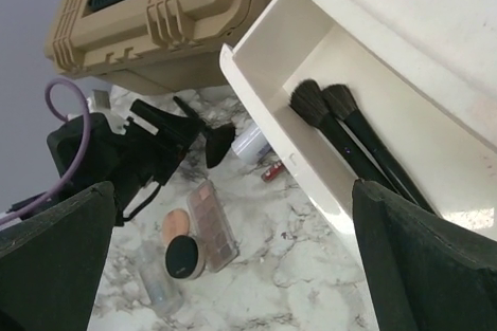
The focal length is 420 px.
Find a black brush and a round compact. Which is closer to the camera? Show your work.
Black brush: pixel (338, 96), depth ≈ 32.2 cm
Round compact: pixel (185, 255), depth ≈ 59.3 cm
Comparison: 32.2 < 59.3
Answer: black brush
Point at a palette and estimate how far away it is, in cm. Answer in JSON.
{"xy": [211, 224], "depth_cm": 60.9}
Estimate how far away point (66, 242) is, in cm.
11.0
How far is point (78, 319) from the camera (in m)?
0.117
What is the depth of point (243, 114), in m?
0.643
